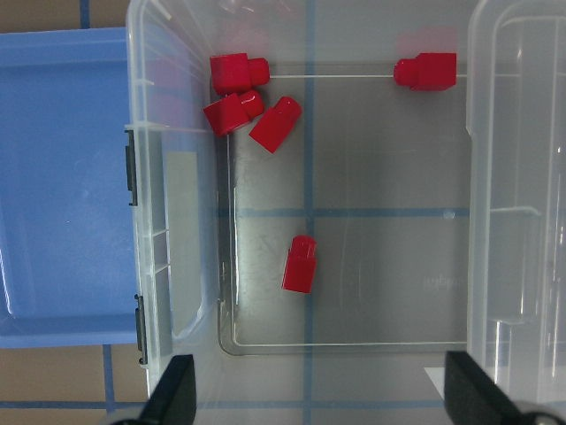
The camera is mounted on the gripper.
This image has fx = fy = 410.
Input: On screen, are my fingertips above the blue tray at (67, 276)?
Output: no
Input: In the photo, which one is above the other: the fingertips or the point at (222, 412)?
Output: the fingertips
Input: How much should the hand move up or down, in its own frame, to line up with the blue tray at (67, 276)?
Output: down by 4.9 cm
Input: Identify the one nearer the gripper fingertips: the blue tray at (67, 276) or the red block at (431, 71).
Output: red block
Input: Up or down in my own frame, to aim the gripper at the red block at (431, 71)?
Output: up
